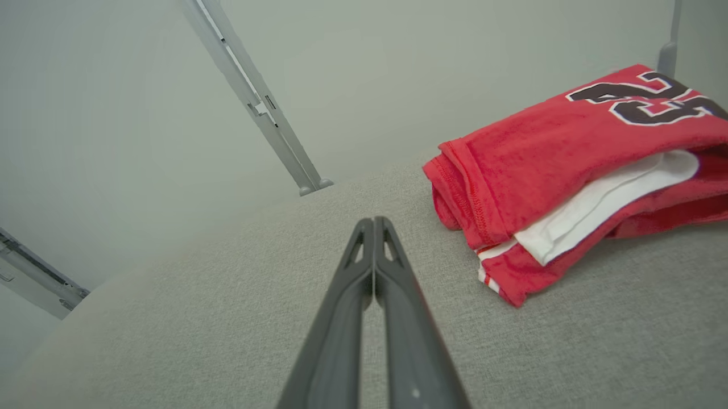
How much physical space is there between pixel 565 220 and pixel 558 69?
27.31 inches

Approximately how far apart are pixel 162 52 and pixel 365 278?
823mm

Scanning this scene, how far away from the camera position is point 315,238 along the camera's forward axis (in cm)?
34.8

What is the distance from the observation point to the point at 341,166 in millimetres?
812

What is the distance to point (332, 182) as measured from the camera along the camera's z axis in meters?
0.837

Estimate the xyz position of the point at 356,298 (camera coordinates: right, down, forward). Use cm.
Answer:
(-0.2, 2.4, 7.3)

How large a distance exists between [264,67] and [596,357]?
2.471 feet

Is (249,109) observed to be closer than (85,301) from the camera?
No

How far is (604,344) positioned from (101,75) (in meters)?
1.010

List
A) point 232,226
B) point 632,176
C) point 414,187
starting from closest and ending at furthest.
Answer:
point 632,176
point 414,187
point 232,226

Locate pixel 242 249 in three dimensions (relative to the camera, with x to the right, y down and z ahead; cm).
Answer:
(-17.6, 6.4, 40.5)

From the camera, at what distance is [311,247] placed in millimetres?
335

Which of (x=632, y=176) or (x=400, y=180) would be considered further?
(x=400, y=180)

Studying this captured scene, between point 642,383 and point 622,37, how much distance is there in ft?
2.791

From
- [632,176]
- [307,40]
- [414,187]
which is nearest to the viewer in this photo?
[632,176]

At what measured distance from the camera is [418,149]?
2.577 feet

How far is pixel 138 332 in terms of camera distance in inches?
13.76

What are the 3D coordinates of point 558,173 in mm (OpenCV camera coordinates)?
(138, -23, 197)

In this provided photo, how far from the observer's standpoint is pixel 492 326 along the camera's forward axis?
189mm

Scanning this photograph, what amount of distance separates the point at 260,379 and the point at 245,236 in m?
0.256

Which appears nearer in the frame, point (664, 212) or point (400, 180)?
point (664, 212)

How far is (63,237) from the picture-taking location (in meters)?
0.916

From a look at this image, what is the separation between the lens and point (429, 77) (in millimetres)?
682
